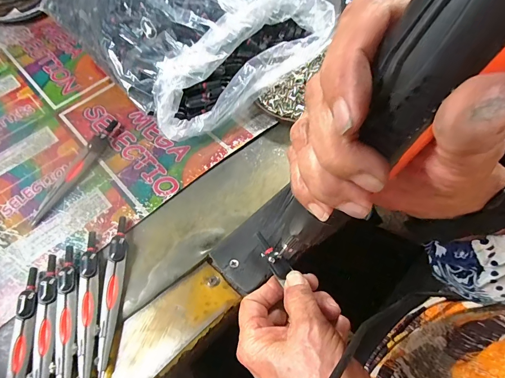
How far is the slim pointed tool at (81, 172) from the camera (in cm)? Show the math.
Edges: (118, 122), (33, 226)
Physical size across the line of sight ≈ 13.4 cm
Apparent size = √((118 − 33)² + (226 − 122)²) = 134 px
Focal length ≈ 320 px
Depth = focal length × physical size ÷ apparent size = 320 × 13.4 ÷ 134 = 32.0 cm
